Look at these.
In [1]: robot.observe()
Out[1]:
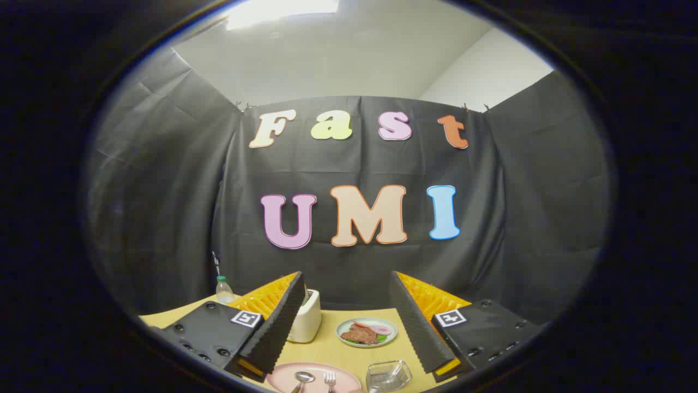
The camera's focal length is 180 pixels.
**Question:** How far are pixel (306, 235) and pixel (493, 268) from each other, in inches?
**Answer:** 39in

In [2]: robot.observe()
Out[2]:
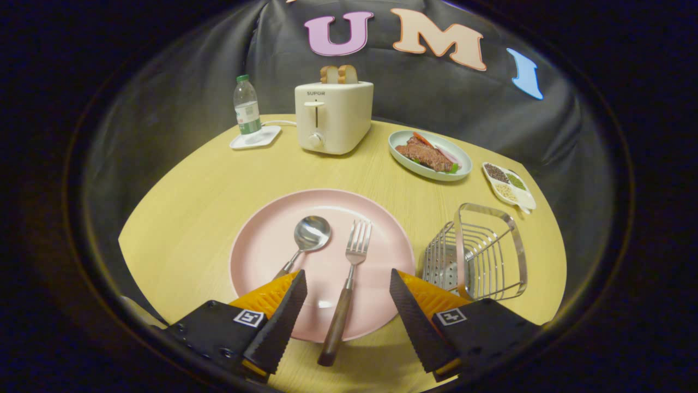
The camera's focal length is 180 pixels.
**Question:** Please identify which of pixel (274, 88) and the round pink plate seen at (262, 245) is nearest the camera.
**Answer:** the round pink plate seen at (262, 245)

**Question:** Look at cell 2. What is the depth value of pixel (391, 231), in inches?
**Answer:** 8in

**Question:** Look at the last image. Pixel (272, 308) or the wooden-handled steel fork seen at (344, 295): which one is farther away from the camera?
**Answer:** the wooden-handled steel fork seen at (344, 295)

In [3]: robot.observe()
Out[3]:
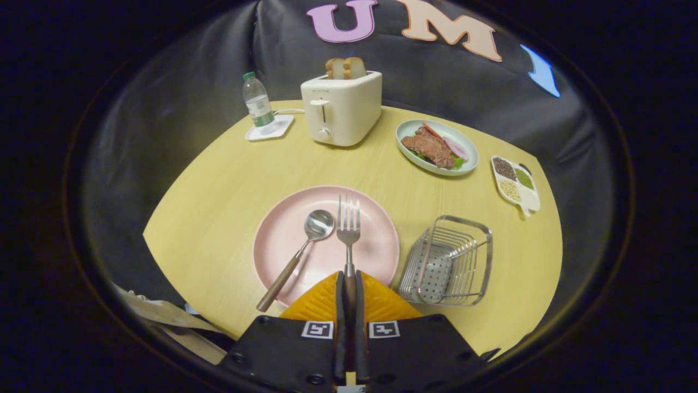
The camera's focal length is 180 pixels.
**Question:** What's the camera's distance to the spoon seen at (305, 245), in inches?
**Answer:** 10in

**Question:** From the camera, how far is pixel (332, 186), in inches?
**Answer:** 11in

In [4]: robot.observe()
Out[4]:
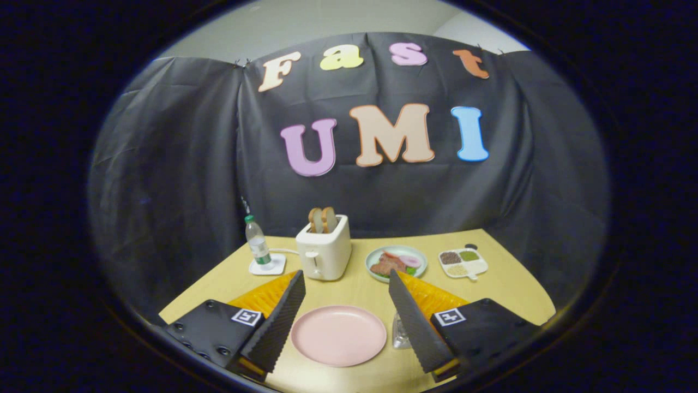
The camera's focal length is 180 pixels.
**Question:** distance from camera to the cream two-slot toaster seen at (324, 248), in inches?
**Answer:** 18in

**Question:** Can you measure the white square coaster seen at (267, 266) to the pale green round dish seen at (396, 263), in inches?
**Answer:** 17in

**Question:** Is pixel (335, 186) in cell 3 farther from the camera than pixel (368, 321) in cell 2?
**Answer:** yes

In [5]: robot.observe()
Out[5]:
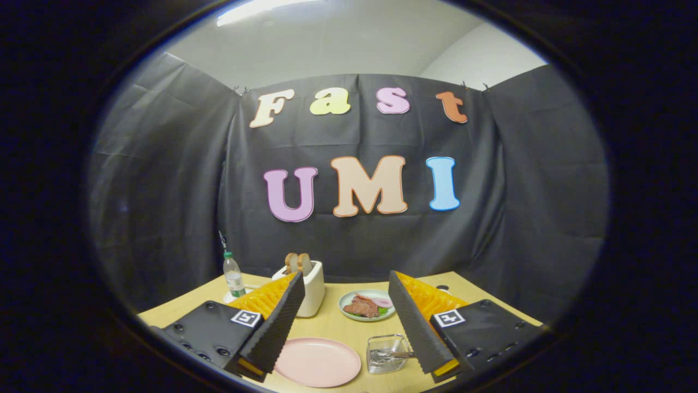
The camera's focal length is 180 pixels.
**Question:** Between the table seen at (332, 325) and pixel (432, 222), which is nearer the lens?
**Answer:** the table seen at (332, 325)

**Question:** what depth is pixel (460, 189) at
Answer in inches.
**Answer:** 30in

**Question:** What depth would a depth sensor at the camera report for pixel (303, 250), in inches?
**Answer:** 33in

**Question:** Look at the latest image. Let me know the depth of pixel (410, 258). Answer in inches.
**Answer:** 32in

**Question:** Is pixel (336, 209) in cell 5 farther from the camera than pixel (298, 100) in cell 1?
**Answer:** no

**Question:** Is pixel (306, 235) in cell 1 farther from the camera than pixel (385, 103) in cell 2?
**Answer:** yes

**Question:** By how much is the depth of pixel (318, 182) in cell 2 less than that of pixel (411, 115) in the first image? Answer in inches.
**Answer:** 24in

